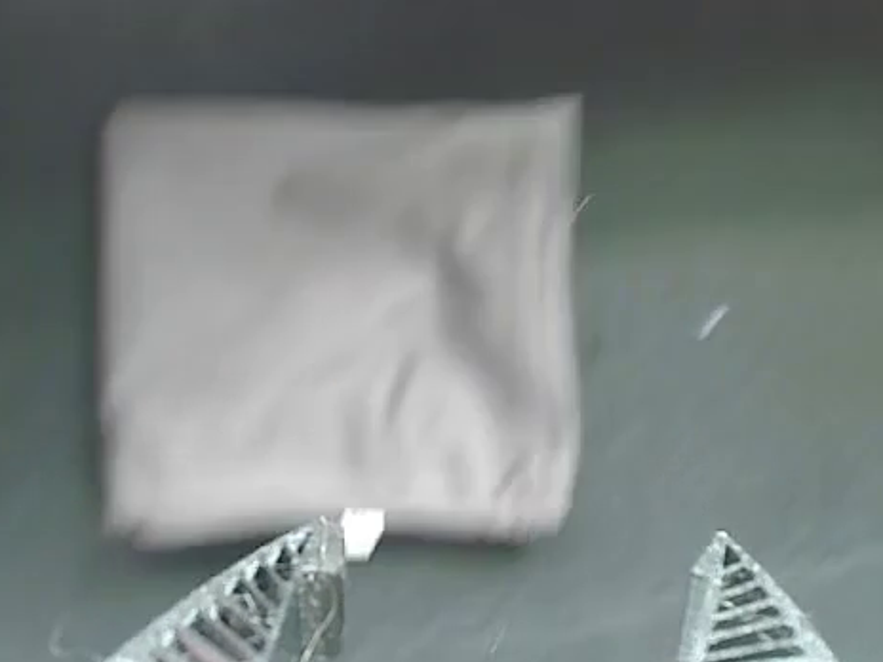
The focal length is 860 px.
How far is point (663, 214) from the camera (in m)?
0.359
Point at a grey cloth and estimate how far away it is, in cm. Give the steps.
Pixel: (339, 305)
Opposite edges: (101, 323), (571, 321)
Size in pixels = √((571 - 101)² + (323 - 321)²) = 470 px
Physical size ≈ 17.2 cm
Depth = focal length · physical size / size in pixels = 860 · 17.2 / 470 = 31.5 cm
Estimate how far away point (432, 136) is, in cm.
33.4
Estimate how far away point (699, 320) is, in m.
0.352
